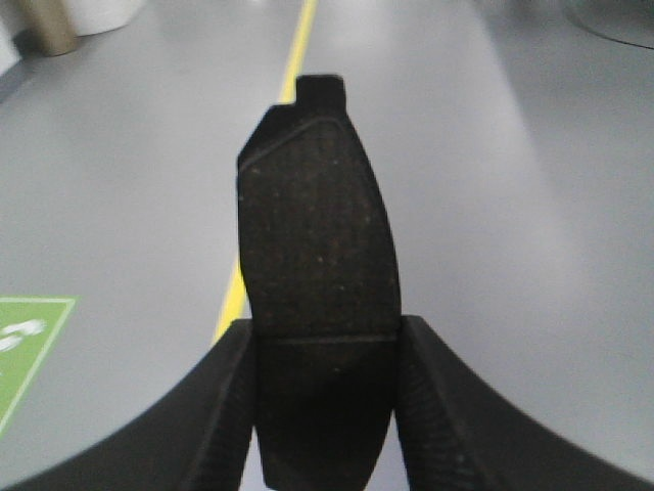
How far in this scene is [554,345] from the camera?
1276mm

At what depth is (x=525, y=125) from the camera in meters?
2.021

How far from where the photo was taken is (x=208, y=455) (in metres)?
0.079

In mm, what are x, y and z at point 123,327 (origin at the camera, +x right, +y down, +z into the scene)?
(-571, 277, 1423)

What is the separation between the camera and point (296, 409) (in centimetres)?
12.6

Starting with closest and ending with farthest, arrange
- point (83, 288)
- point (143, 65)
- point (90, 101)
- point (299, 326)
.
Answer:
point (299, 326), point (83, 288), point (90, 101), point (143, 65)

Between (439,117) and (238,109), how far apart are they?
35.23 inches

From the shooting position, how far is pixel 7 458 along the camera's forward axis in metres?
1.172

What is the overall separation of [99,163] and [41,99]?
840 mm

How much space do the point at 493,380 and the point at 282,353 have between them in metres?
1.188

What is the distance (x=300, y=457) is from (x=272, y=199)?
2.70 inches

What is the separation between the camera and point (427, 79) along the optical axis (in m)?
2.371

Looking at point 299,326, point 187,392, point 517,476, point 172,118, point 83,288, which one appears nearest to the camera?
point 517,476

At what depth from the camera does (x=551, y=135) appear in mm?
1954

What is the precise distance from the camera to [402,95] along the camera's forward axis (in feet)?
7.464

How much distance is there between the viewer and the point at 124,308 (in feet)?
4.844

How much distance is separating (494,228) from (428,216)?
20.7 cm

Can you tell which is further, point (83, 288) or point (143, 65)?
point (143, 65)

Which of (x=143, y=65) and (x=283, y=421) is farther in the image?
(x=143, y=65)

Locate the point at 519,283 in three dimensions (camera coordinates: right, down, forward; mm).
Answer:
(543, 154, 1426)

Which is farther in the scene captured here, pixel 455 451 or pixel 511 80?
pixel 511 80

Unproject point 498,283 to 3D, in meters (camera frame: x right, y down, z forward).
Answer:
(0.485, 0.155, 1.432)

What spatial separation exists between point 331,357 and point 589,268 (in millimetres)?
1528
